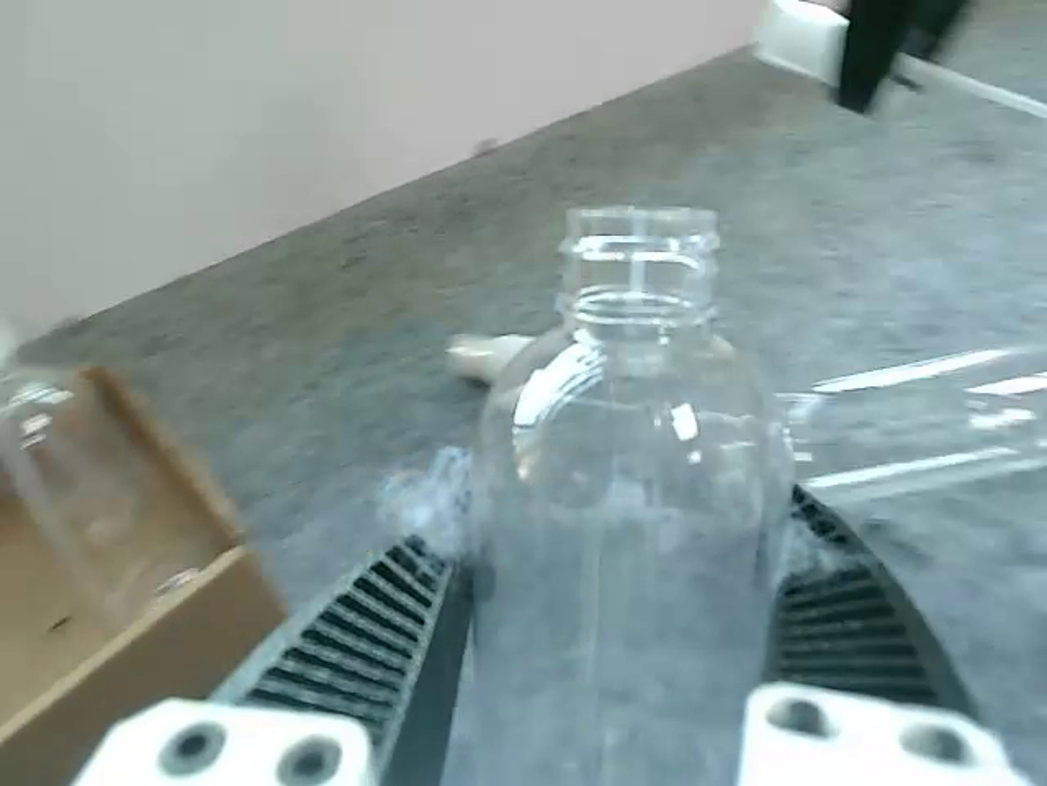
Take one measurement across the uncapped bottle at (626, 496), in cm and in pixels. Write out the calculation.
Physical size ~ 4.6 cm
Endpoints: (473, 496), (786, 496)
Apparent size = 786 - 473 = 313 px
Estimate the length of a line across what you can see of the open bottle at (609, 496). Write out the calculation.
Physical size ~ 4.7 cm
Endpoints: (474, 494), (789, 500)
Apparent size = sqrt((789 - 474)**2 + (500 - 494)**2) = 315 px
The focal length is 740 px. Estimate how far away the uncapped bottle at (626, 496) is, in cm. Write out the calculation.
Depth = focal length * physical size / apparent size = 740 * 4.6 / 313 = 10.9 cm
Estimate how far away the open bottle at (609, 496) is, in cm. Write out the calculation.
Depth = focal length * physical size / apparent size = 740 * 4.7 / 315 = 11.0 cm
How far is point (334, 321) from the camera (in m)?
0.37
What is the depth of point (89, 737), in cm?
20.3
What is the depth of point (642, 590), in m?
0.10
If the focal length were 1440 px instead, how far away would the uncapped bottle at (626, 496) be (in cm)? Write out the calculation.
Depth = focal length * physical size / apparent size = 1440 * 4.6 / 313 = 21.2 cm
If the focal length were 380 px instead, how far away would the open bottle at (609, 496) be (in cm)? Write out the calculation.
Depth = focal length * physical size / apparent size = 380 * 4.7 / 315 = 5.7 cm
